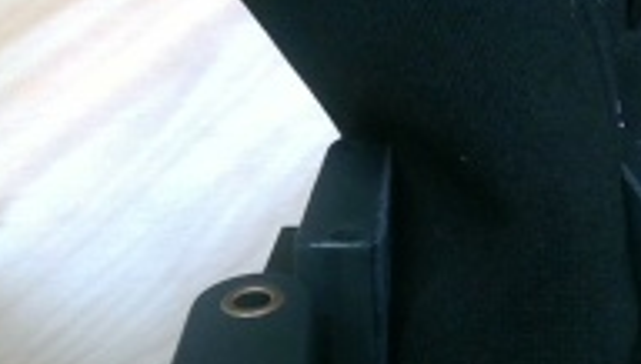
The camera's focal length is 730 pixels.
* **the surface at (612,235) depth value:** 8.7 cm
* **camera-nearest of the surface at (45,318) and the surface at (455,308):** The surface at (455,308)
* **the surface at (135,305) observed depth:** 27.4 cm
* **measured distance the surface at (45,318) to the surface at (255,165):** 9.2 cm
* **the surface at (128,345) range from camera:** 27.0 cm
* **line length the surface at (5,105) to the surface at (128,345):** 10.7 cm
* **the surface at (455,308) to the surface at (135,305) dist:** 20.2 cm
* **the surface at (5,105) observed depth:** 30.3 cm
